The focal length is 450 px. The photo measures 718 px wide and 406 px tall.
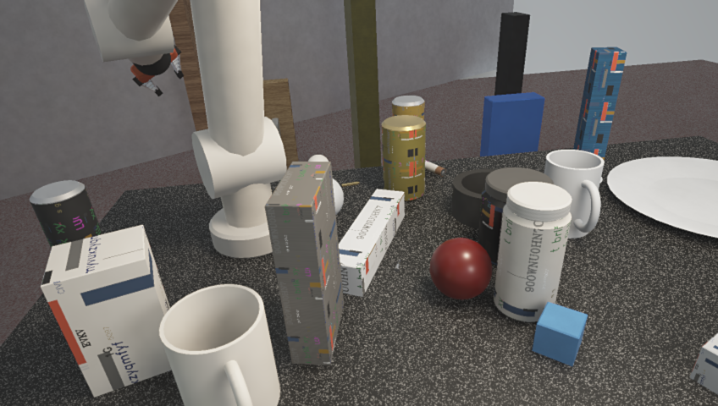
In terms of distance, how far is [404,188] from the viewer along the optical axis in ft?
2.263

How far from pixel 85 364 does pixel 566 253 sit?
53.0 cm

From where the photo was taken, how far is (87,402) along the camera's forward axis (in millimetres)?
403

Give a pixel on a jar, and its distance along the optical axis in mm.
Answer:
(531, 249), 414 mm

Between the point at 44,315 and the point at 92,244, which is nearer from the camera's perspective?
the point at 92,244

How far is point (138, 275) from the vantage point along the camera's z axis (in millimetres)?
377

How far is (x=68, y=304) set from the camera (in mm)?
362

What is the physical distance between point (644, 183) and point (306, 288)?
0.595m

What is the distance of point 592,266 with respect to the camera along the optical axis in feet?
1.759

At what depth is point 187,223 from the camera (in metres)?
0.683

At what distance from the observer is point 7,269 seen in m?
2.227

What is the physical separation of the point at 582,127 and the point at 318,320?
0.558 meters

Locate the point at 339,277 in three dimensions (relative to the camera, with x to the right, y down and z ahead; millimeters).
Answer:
(-21, 78, 468)

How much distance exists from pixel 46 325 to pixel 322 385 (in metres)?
0.326

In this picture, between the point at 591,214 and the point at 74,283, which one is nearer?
the point at 74,283

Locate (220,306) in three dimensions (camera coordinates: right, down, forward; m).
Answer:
(-0.121, 0.091, 0.395)

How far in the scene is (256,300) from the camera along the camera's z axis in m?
0.374

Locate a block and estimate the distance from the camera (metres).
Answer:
(560, 333), 0.400 metres

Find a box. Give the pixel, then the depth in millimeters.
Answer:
(599, 99), 686 millimeters

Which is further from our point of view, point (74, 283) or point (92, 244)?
point (92, 244)
